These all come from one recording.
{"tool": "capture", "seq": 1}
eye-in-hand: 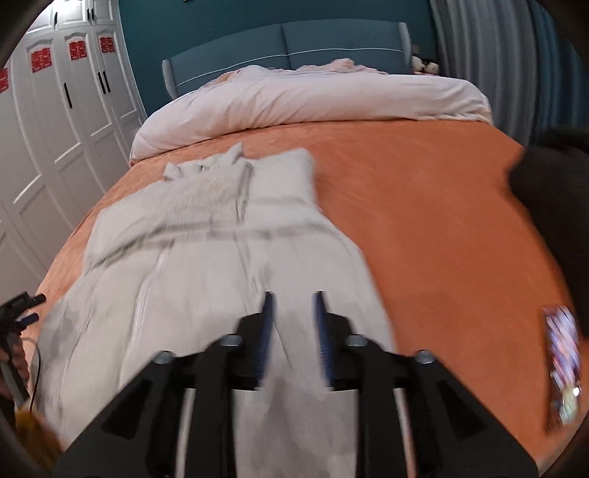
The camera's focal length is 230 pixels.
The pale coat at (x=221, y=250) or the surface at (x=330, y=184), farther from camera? Of the pale coat at (x=221, y=250) and the surface at (x=330, y=184), the one farther from the camera is the surface at (x=330, y=184).
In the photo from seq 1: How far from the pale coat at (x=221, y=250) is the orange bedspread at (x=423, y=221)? The pale coat at (x=221, y=250) lies at a distance from the orange bedspread at (x=423, y=221) of about 279 mm.
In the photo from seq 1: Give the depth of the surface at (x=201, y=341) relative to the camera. The surface at (x=201, y=341) sits 170 mm from the camera.
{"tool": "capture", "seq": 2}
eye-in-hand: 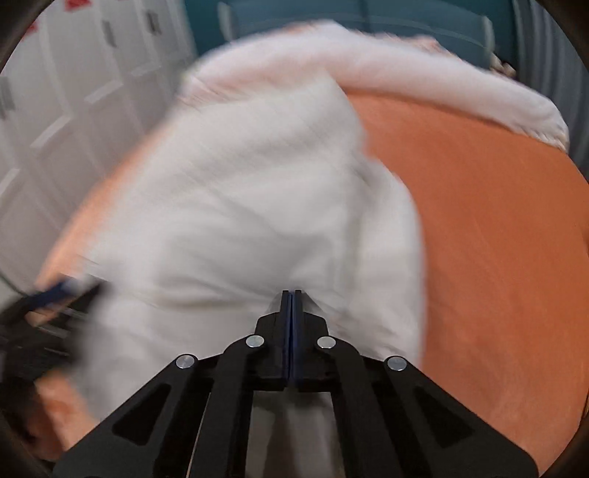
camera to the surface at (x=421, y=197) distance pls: The image puts the surface at (x=421, y=197) at a depth of 254 mm.
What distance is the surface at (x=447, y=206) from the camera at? The surface at (x=447, y=206) is at a depth of 240 mm.
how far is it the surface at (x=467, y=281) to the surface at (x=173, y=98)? Between the surface at (x=467, y=281) and the surface at (x=173, y=98), the distance is 1882 mm.
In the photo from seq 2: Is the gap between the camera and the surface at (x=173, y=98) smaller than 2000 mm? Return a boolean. true
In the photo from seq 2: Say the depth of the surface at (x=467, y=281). The surface at (x=467, y=281) lies at roughly 175 mm from the camera.
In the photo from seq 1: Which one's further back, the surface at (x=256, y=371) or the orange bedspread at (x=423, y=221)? Of the two, the surface at (x=256, y=371) and the orange bedspread at (x=423, y=221), the farther is the orange bedspread at (x=423, y=221).
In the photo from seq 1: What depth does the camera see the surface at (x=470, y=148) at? The camera is separated from the surface at (x=470, y=148) by 456 mm.
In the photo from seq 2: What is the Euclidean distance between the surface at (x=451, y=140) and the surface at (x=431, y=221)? As the crow flies, the surface at (x=451, y=140) to the surface at (x=431, y=221) is 267 mm.
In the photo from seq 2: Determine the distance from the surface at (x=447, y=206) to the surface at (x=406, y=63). The real-world distance between the surface at (x=447, y=206) and the surface at (x=406, y=63) is approximately 560 mm.
